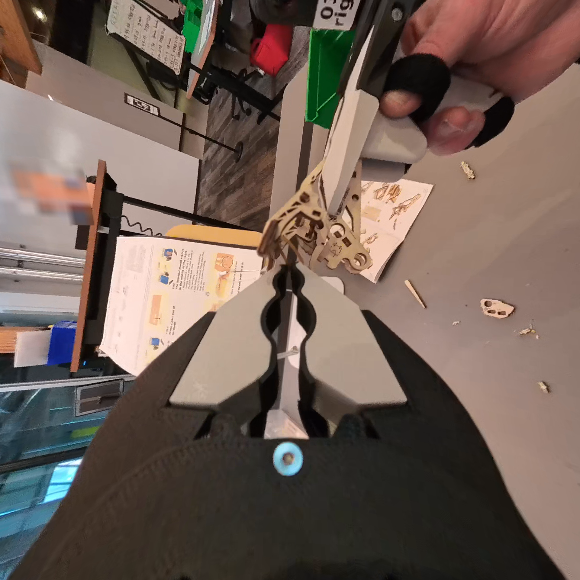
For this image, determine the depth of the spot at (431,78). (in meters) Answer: It's roughly 0.134 meters from the lens.
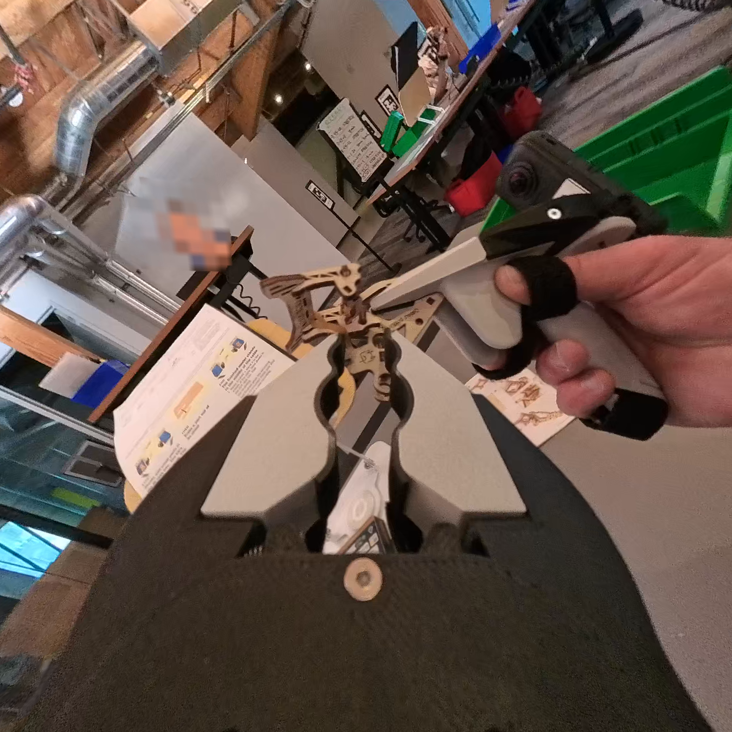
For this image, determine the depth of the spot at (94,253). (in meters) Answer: It's roughly 3.254 meters from the lens.
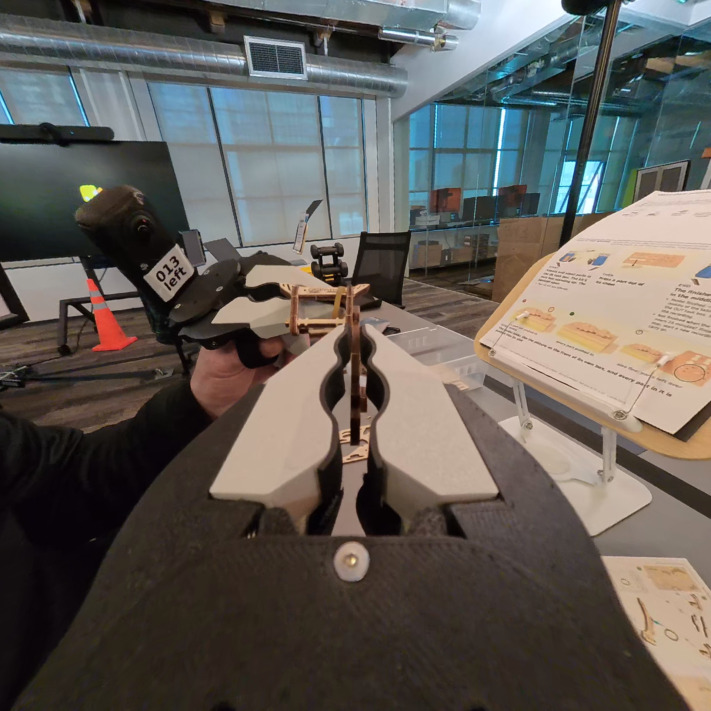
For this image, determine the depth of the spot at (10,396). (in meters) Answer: It's roughly 2.339 meters from the lens.
